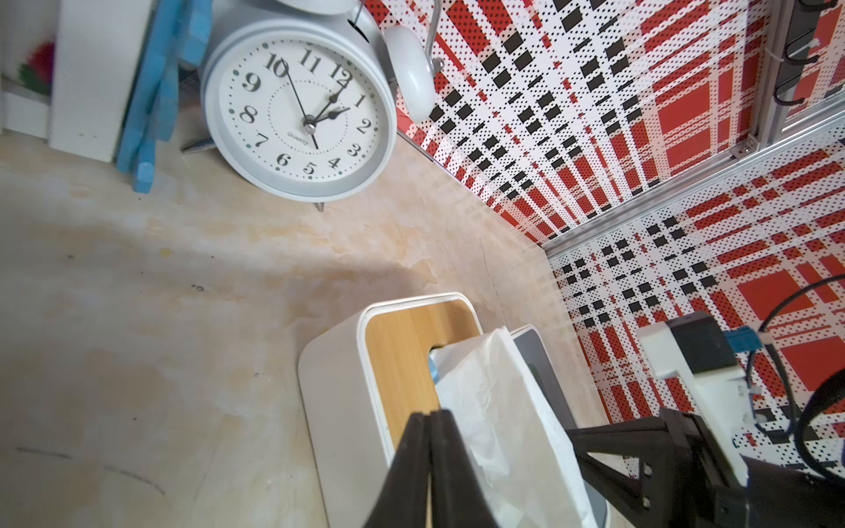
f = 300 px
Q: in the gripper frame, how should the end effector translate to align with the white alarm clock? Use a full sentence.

In the plane at right angles to the fingers, the tool must move to align with the white alarm clock by 7.1 cm to the left and 9.3 cm up.

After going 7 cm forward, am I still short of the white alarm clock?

yes

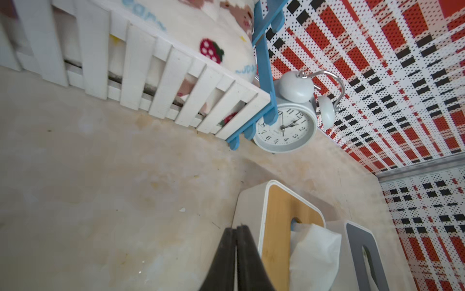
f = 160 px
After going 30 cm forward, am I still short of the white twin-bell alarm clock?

no

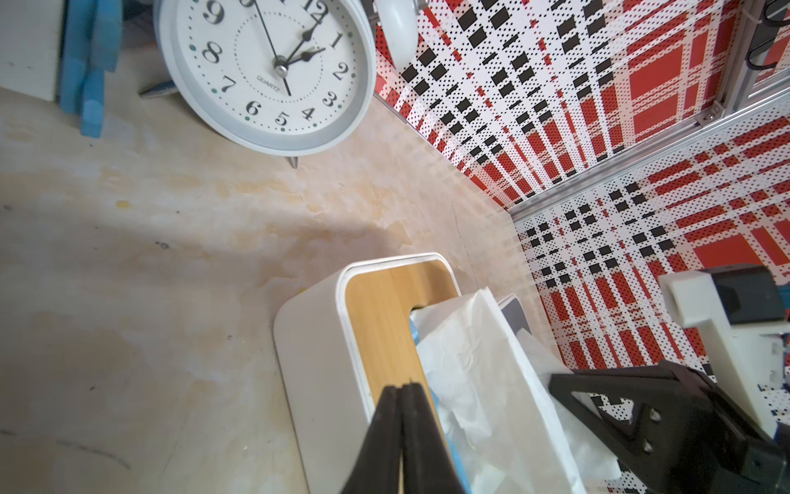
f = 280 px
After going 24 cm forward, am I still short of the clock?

no

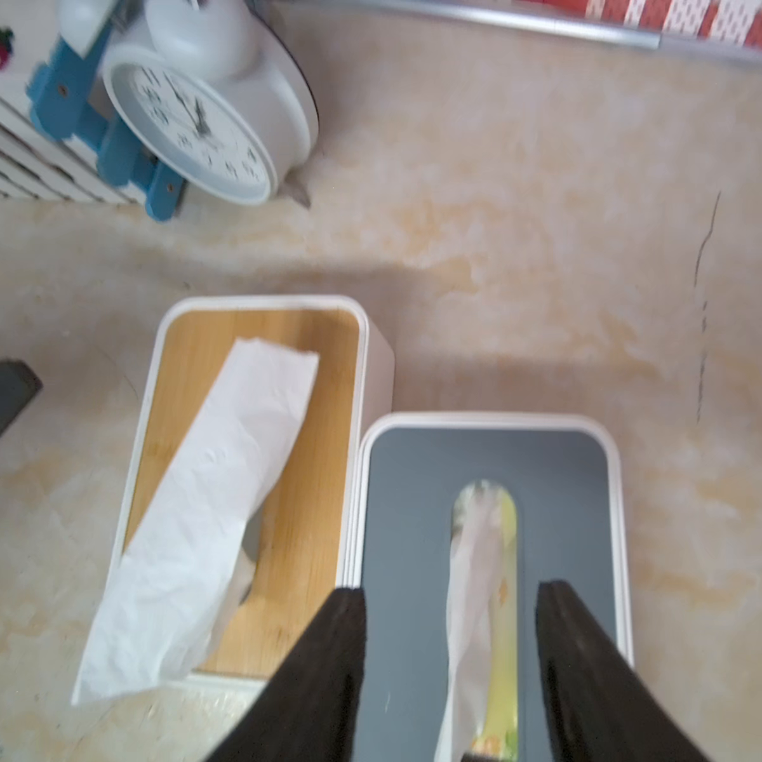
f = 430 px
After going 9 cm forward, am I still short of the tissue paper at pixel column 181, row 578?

no

